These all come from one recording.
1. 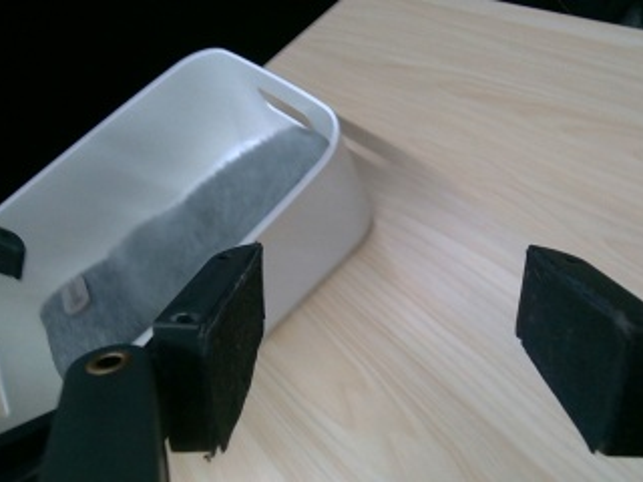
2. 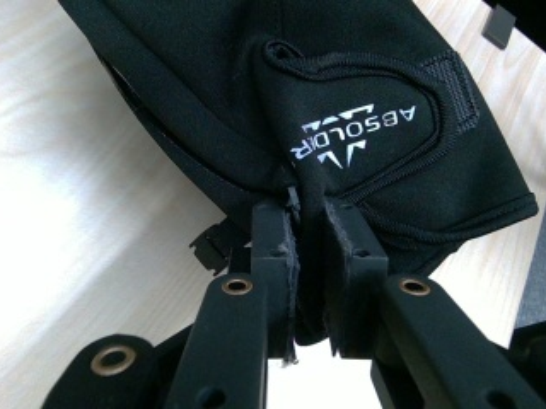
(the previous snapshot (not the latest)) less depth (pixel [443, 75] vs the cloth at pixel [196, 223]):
the cloth at pixel [196, 223]
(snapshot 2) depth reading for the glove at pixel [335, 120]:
0.089 m
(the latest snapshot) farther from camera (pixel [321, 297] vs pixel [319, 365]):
pixel [319, 365]
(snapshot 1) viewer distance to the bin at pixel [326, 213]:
0.264 m
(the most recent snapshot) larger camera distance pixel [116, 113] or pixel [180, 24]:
pixel [116, 113]
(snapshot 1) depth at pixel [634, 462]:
0.196 m
